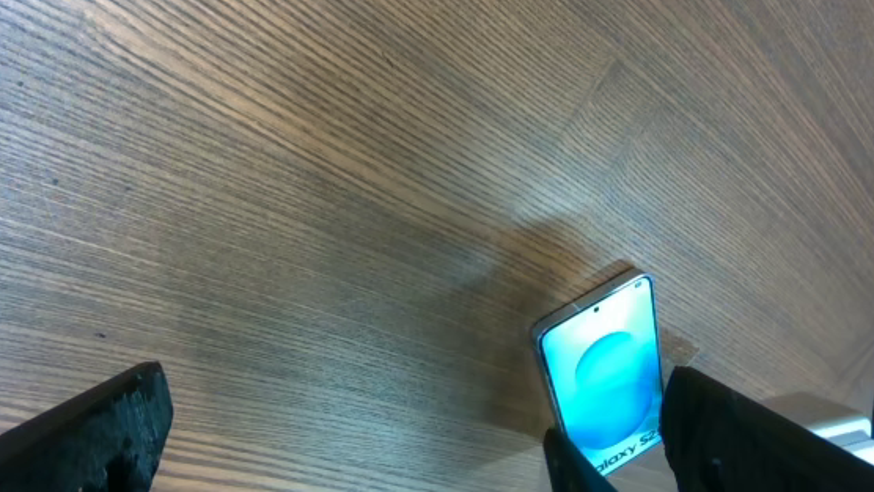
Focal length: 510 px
Q: How far apart are the jaw tips and the small rectangular cyan-screened smartphone?
A: approx. 194 mm
